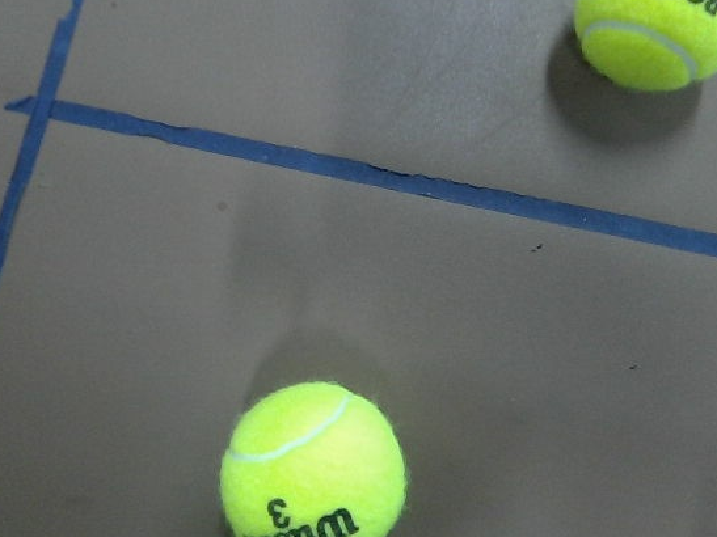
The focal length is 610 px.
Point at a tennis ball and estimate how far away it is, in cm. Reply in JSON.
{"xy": [313, 466], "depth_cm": 20.8}
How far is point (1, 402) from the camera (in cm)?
27.9
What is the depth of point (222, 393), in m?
0.274
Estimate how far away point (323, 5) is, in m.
0.292
